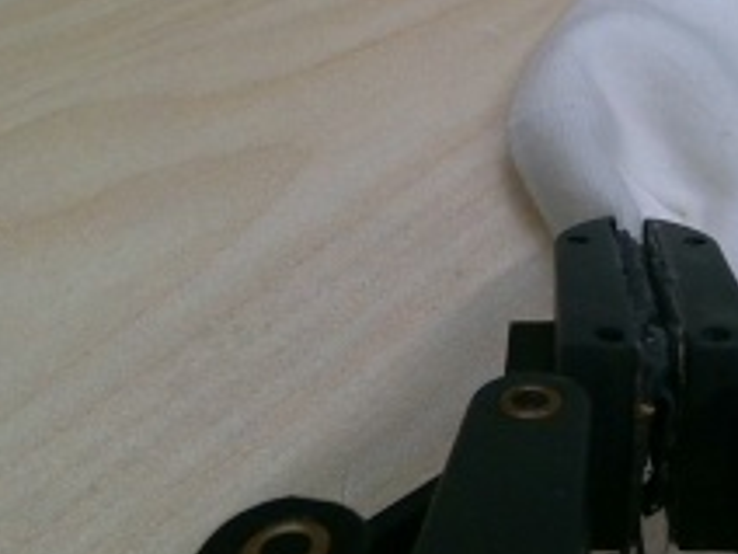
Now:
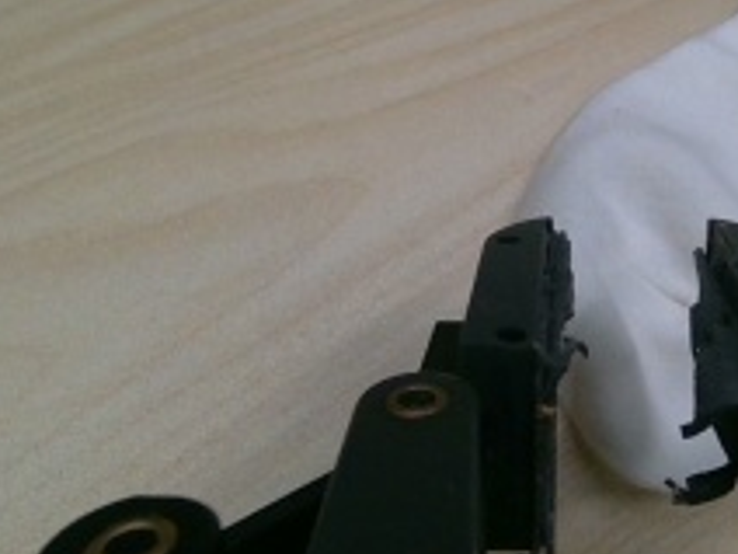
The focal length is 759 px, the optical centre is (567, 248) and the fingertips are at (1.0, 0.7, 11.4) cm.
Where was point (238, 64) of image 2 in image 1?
[160, 19]
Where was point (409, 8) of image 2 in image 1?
out of view
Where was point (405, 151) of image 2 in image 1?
[354, 109]
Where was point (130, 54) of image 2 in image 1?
[35, 13]
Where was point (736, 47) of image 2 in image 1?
out of view
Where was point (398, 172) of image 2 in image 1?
[346, 134]
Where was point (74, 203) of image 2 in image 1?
out of view
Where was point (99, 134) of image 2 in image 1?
out of view
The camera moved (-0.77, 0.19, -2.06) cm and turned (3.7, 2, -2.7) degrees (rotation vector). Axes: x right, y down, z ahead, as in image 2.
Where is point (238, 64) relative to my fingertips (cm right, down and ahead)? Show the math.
Match in image 1: (160, 19)
Lens distortion: small
With the camera's turn undone = (160, 19) rotated by (-3.7, -2, 2.7) degrees = (143, 48)
Parallax in x = 143 − 238 = -95 px
Pixels from centre = 143 − 567 = -424 px
Depth = (focal length × move right − pixels from centre × move ahead) ÷ parallax = (759 × (-0.77) − (-424) × (-2.06)) ÷ (-95) = (-584.43 − 873.44) ÷ (-95) = -1457.87 ÷ (-95) = 15.3 cm
Right of the camera = (x − centre x) × depth ÷ focal length = (238 − 567) × 15.3 ÷ 759 = -6.6 cm
Down from the camera = (y − centre y) × depth ÷ focal length = (64 − 248) × 15.3 ÷ 759 = -3.7 cm
From the fingertips = (right, down, depth) − fingertips = (-6.6, -3.7, 15.3) − (1.0, 0.7, 11.4) = (-7.6, -4.4, 3.9) cm
Between the fingers? no
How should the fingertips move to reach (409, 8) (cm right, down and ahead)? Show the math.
Match in image 1: out of view, so can't triangulate
Depth ≈ 16.6 cm
Right of the camera = (x − centre x) × depth ÷ focal length = (409 − 567) × 16.6 ÷ 759 = -3.5 cm
Down from the camera = (y − centre y) × depth ÷ focal length = (8 − 248) × 16.6 ÷ 759 = -5.2 cm
From the fingertips = (right, down, depth) − fingertips = (-3.5, -5.2, 16.6) − (1.0, 0.7, 11.4) = (-4.5, -5.9, 5.2) cm
Between the fingers? no
